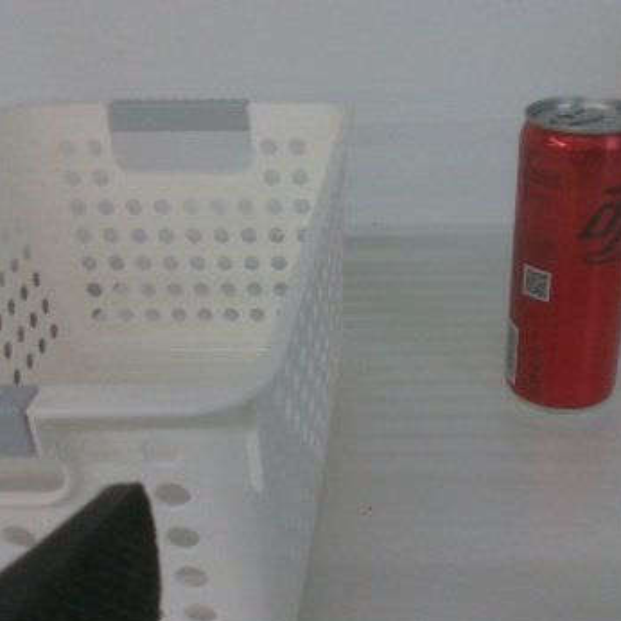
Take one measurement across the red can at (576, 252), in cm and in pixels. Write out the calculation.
Physical span ~ 15.2 cm
Edges: (565, 407), (587, 99)
Span in pixels = sqrt((587 - 565)**2 + (407 - 99)**2) = 309 px
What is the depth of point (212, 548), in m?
0.23
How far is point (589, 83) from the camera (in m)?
0.57
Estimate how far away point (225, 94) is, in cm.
57.6
